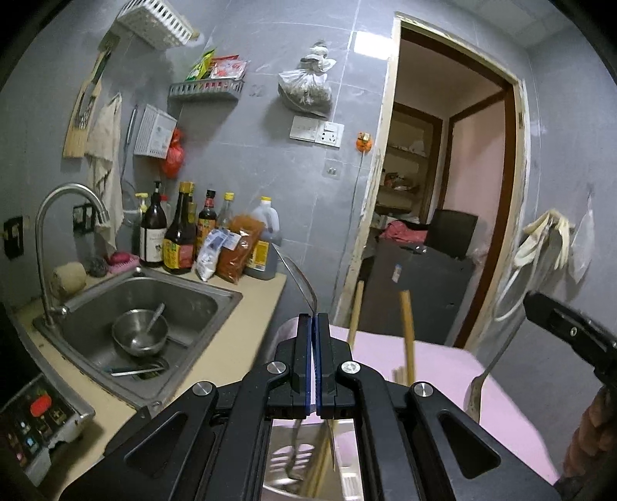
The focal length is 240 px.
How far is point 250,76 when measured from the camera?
2.150 ft

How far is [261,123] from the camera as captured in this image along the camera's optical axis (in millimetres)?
703

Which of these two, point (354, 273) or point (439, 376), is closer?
point (439, 376)

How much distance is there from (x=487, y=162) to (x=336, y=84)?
1.174 meters

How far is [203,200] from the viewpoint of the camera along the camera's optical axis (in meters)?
0.771

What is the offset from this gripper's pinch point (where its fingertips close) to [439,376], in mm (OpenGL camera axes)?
(267, -206, -264)

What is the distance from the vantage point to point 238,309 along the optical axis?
52.5 cm

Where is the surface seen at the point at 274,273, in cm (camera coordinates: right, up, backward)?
(-11.7, -4.4, -77.4)

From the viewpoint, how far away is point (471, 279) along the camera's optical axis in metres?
1.205

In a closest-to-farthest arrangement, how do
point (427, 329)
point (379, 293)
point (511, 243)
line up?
point (511, 243), point (427, 329), point (379, 293)

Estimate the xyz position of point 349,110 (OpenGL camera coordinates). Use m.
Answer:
(0.134, 0.511, -0.687)

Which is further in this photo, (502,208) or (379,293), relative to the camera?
(379,293)

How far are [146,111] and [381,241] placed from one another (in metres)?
1.535

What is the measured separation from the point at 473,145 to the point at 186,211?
6.101 ft

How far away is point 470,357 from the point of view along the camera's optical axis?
1.578 feet

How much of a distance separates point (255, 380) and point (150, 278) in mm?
654

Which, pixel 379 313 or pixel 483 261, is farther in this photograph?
pixel 379 313

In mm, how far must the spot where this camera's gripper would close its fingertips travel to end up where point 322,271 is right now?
702

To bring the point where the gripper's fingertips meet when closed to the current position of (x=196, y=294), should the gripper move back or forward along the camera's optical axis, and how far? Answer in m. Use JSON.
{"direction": "forward", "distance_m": 0.434}

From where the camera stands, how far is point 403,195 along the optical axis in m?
2.006

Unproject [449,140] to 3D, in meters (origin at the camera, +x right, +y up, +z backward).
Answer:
(1.255, 1.080, -1.667)

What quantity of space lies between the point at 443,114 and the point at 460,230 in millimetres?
1299

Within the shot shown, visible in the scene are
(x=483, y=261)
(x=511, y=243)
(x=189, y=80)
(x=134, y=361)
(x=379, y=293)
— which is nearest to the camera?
(x=134, y=361)

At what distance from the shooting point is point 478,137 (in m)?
1.222

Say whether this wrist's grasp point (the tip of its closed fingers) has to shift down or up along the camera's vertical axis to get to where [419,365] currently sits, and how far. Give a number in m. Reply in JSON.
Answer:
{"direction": "down", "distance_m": 0.186}

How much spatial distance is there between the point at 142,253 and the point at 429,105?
243.4 cm

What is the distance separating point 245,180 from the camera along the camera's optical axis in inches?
29.66
